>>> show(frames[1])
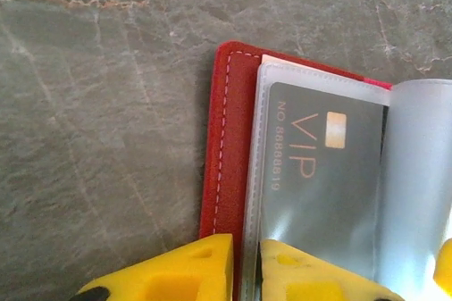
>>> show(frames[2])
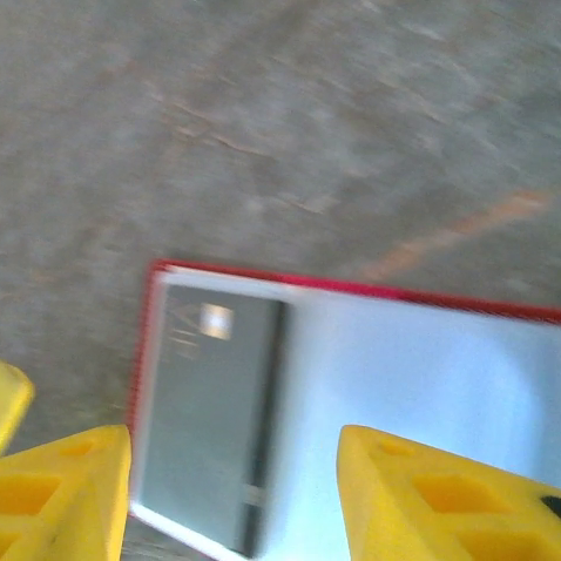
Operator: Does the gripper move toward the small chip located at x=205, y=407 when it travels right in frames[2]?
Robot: no
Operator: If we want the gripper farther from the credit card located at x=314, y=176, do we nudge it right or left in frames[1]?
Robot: left
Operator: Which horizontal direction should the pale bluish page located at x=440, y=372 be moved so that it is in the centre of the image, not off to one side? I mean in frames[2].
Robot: left
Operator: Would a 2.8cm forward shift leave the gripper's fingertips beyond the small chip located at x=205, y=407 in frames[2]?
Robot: no
